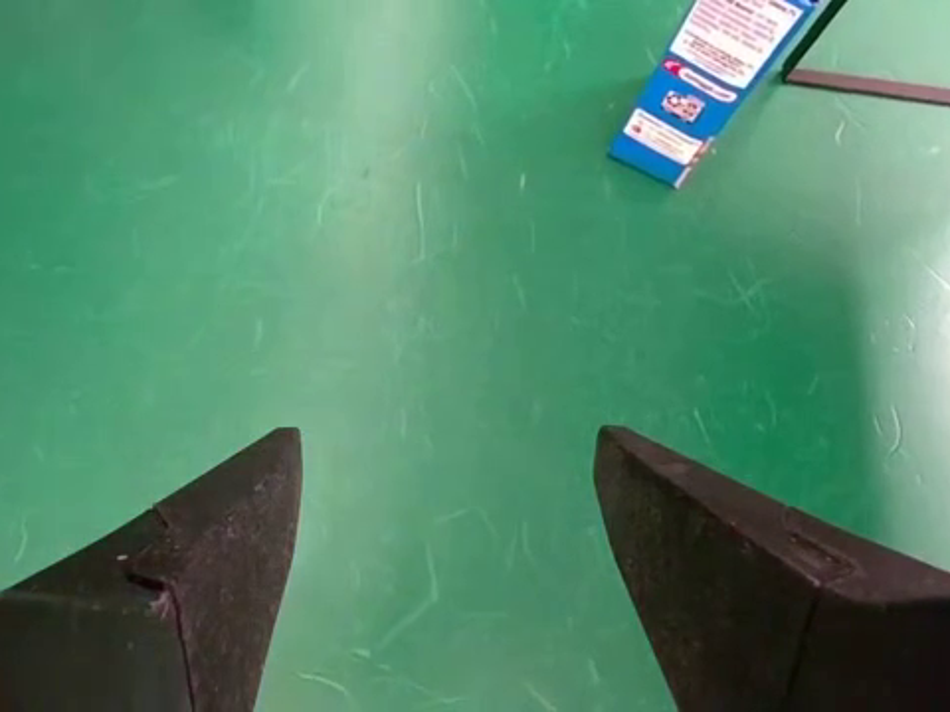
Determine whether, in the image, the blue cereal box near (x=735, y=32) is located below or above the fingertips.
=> above
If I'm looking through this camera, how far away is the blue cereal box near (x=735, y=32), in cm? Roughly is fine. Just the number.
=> 26
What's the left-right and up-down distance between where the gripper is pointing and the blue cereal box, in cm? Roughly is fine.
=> right: 12 and up: 9
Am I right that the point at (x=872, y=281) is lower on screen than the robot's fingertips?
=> no
